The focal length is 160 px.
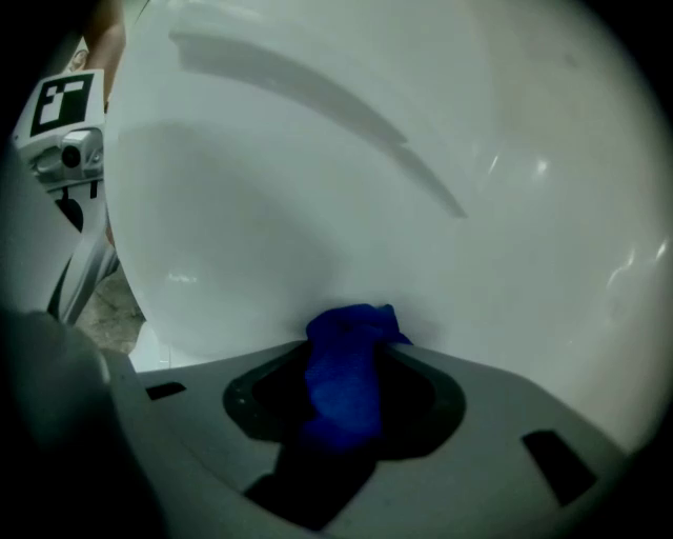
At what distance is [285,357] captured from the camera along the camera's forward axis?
74 mm

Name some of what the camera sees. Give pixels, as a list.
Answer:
- bunched blue cloth (344, 380)
- white inner wall (421, 232)
